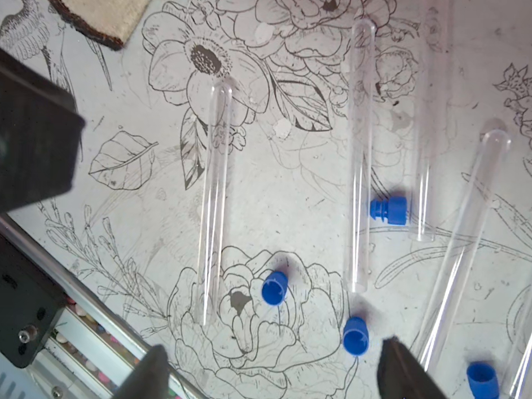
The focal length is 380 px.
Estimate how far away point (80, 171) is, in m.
0.281
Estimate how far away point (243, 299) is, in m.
0.260
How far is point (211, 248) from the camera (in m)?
0.261
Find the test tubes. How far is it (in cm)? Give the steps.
Location: (361, 147)
Opposite edges: (356, 292), (363, 19)
Span in the image = sqrt((363 - 356)^2 + (292 - 19)^2) = 273 px
Real span: about 15.5 cm
Distance from the camera = focal length * real span / span in the image = 380 * 15.5 / 273 = 21.6 cm
